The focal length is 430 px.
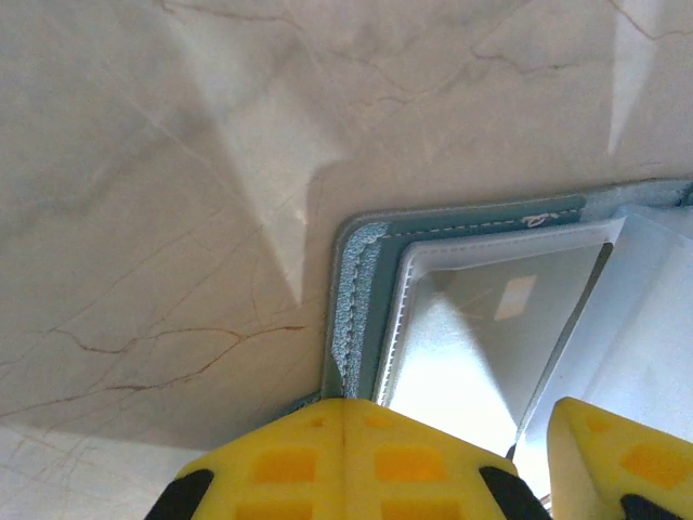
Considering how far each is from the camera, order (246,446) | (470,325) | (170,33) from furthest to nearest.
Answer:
(470,325)
(246,446)
(170,33)

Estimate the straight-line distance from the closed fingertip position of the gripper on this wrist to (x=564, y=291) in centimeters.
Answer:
6.3

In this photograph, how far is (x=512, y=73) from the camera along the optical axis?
72 mm

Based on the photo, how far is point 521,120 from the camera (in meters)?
0.078

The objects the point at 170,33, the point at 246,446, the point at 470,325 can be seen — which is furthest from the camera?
the point at 470,325

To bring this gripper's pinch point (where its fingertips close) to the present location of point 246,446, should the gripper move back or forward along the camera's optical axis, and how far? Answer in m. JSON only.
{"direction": "back", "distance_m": 0.023}

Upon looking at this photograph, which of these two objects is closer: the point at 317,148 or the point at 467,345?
the point at 317,148

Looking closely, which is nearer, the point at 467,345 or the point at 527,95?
the point at 527,95

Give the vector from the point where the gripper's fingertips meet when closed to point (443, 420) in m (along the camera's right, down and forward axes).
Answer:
(0.026, 0.007, 0.018)

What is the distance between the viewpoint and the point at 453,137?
0.073 metres

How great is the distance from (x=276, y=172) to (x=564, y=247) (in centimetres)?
6.9

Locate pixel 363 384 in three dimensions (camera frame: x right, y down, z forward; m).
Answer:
(0.005, 0.026, 0.091)

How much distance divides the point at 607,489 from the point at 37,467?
9.8 cm

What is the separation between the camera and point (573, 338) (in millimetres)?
120

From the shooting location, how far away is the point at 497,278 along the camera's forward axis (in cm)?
9.0

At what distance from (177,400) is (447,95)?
70 mm

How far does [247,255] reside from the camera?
0.067m

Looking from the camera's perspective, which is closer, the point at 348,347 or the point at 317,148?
the point at 317,148

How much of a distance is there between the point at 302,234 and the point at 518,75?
0.151 ft

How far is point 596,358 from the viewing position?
0.395 ft

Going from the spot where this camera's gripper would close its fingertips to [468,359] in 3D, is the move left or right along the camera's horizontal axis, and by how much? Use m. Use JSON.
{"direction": "right", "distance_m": 0.029}

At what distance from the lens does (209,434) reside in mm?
84

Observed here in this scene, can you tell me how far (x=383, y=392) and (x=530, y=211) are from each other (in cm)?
5.0

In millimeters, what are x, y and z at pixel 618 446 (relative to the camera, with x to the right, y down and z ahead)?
(56, 38, 85)

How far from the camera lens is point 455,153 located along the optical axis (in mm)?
75

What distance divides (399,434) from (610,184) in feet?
0.257

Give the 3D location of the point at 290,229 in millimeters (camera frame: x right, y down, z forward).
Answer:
(-8, -5, 68)
